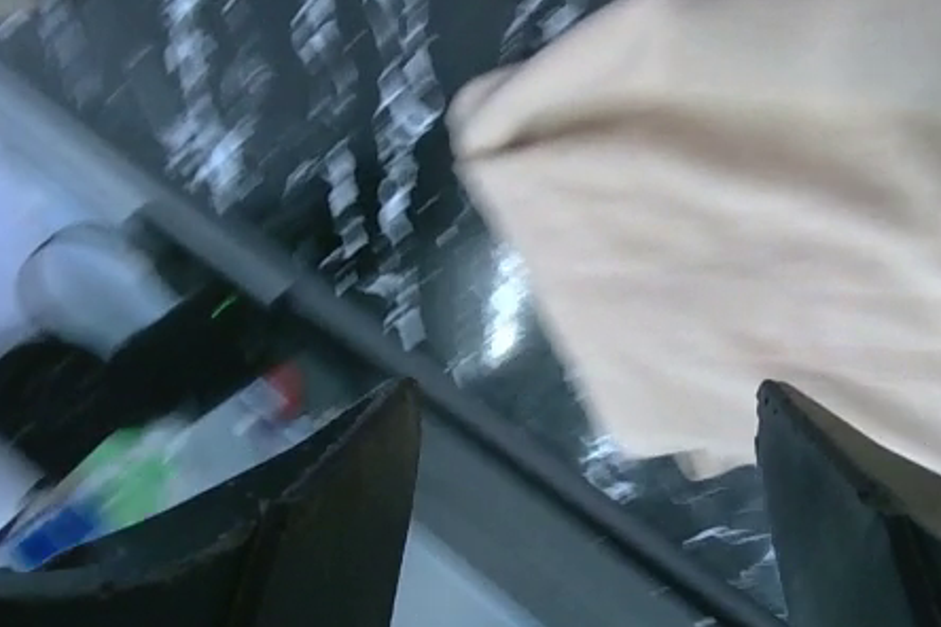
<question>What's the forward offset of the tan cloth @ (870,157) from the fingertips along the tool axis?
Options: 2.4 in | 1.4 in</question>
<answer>2.4 in</answer>
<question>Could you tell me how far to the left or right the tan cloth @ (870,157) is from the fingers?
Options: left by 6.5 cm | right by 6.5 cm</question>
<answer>right by 6.5 cm</answer>
